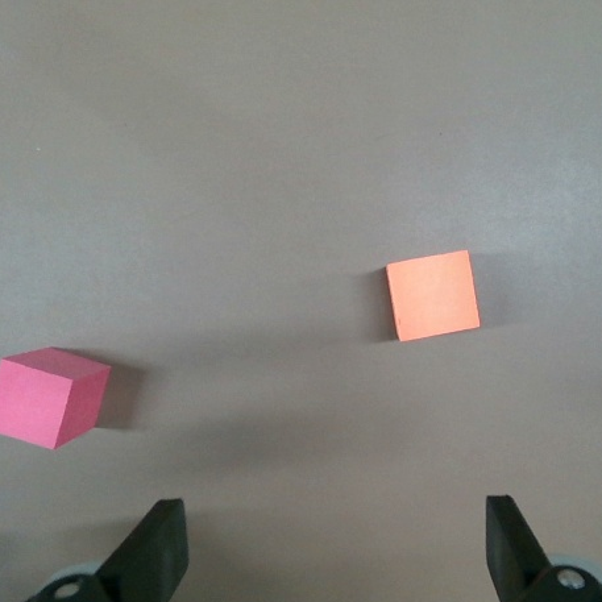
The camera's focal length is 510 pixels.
Input: The pink block @ (x=45, y=401) stays still: does the gripper need to go right to line up with it?
(A) Yes (B) No
Output: B
Input: The pink block @ (x=45, y=401) is fixed in place; which horizontal direction should the orange block @ (x=431, y=289) be shifted to reach it?
(A) left (B) right
Output: A
Input: To get the pink block @ (x=45, y=401) onto the orange block @ (x=431, y=289), is the required image direction down or up?
(A) up (B) down
Output: A
